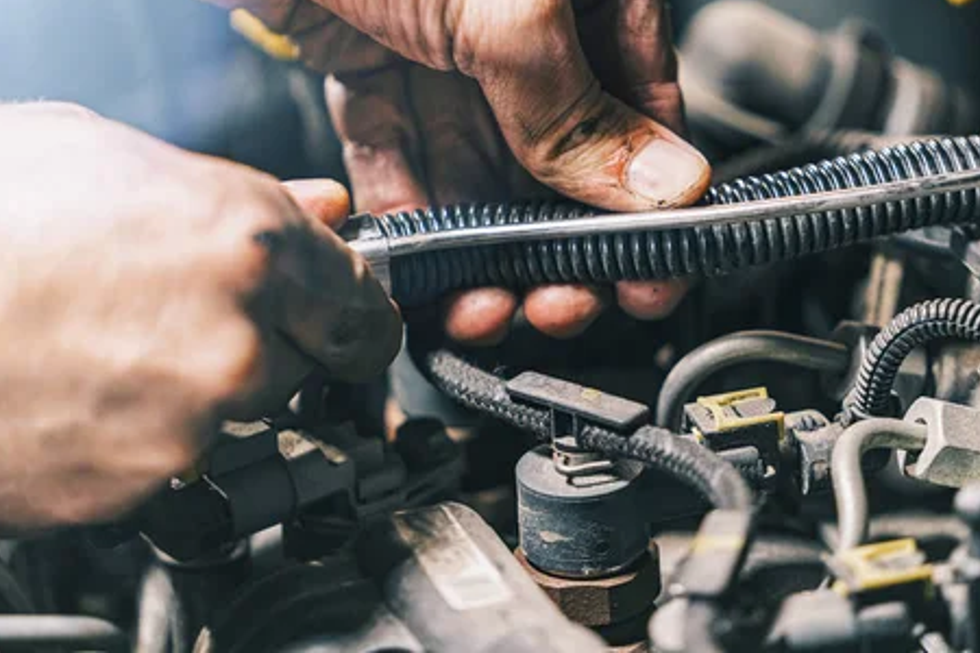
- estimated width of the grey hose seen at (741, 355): 0.3 inches.
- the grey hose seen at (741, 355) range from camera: 20.4 inches.
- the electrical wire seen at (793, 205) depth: 20.2 inches.
